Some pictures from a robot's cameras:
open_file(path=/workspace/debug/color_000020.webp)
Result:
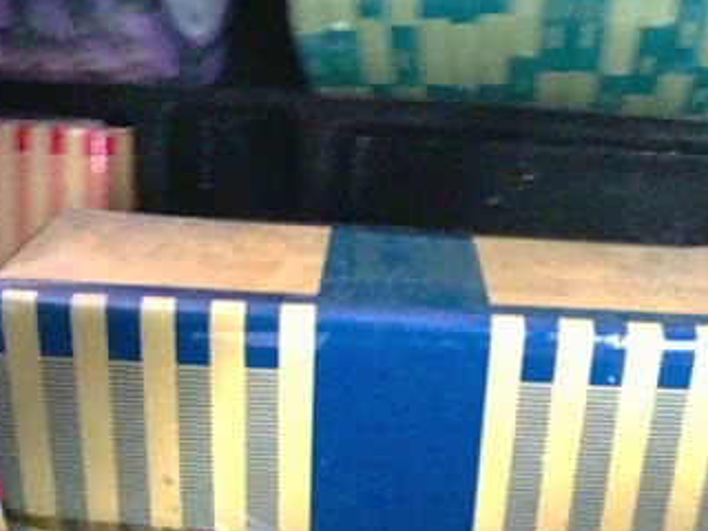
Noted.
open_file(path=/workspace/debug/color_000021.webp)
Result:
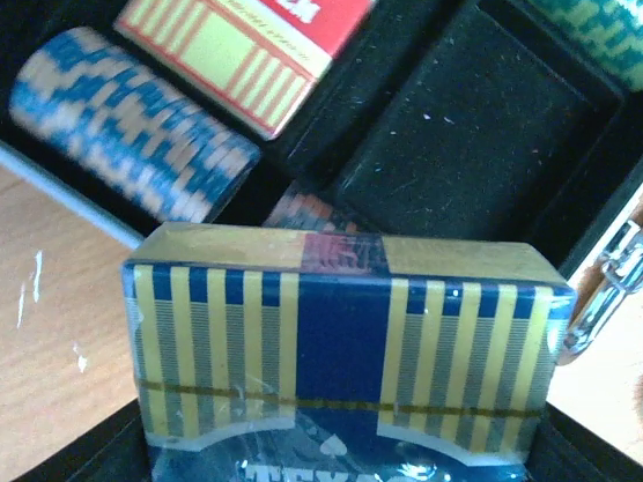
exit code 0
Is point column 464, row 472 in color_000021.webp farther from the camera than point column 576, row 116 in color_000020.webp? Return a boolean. False
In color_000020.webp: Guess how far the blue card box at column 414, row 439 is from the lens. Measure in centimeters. 6.6 centimetres
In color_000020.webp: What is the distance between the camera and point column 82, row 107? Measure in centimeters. 12.2 centimetres
